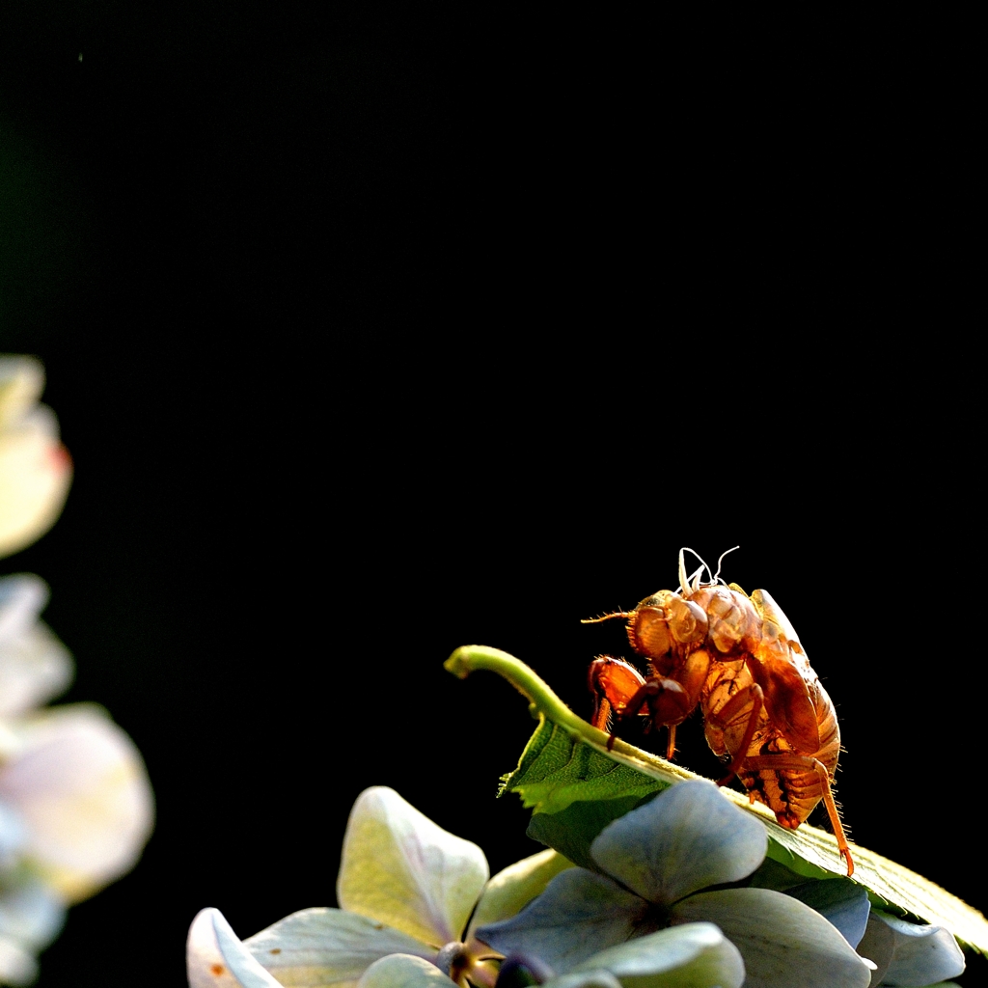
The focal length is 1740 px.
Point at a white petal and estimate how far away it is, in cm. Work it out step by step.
Position in the image: (407, 868)
Opposite edges: (350, 815), (464, 921)
Apparent size = √((464 − 350)² + (921 − 815)²) = 156 px
Real size ≈ 1.7 cm
Depth = focal length × real size ÷ apparent size = 1740 × 1.7 ÷ 156 = 19.0 cm
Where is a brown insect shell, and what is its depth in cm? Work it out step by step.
Position in the image: (789, 688)
Opposite edges: (755, 590), (813, 753)
Apparent size = √((813 − 755)² + (753 − 590)²) = 173 px
Real size ≈ 2.1 cm
Depth = focal length × real size ÷ apparent size = 1740 × 2.1 ÷ 173 = 21.1 cm
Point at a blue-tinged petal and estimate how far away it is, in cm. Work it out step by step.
Position in the image: (681, 844)
Opposite edges: (593, 858), (764, 830)
Apparent size = √((764 − 593)² + (858 − 830)²) = 173 px
Real size ≈ 1.6 cm
Depth = focal length × real size ÷ apparent size = 1740 × 1.6 ÷ 173 = 16.1 cm
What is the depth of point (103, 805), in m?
0.104
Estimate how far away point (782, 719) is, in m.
0.216
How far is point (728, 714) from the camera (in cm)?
22.1
